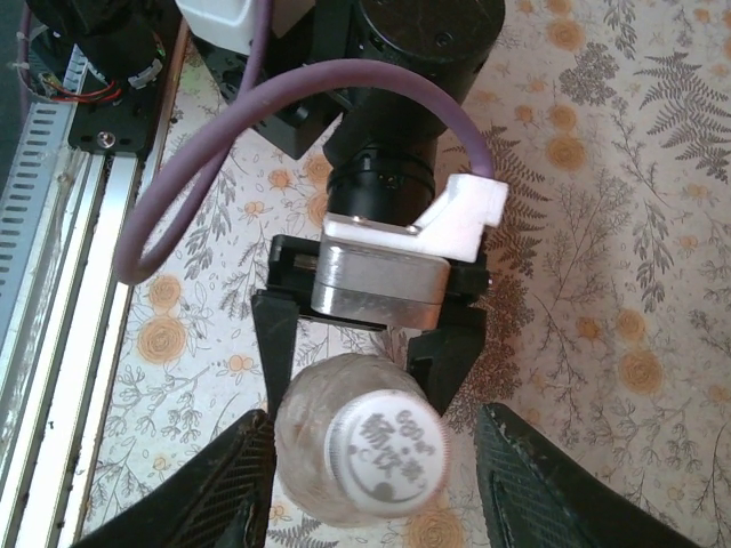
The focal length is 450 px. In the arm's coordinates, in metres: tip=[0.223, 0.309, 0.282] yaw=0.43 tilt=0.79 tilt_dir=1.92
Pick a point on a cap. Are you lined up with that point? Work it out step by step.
Cap: pixel (386, 443)
Where the gripper would land if it went straight down: (375, 426)
Gap right in the image ≈ 0.002 m
Gap up in the image ≈ -0.004 m
Image right, in the arm's axes = (cos(yaw), sin(yaw)) = (cos(0.43), sin(0.43)) = (0.909, 0.417)
Image up, in the arm's axes = (-sin(yaw), cos(yaw)) = (-0.417, 0.909)
Move = gap right · image right + gap up · image up = 0.002 · (0.909, 0.417) + (-0.004) · (-0.417, 0.909) = (0.003, -0.003) m
Target = tip + move = (0.223, 0.309) + (0.003, -0.003) = (0.226, 0.306) m
Length of the move = √(0.003² + (-0.003)²) = 0.004 m
Lined up (within 0.02 m)? 0.004 < 0.02, so yes
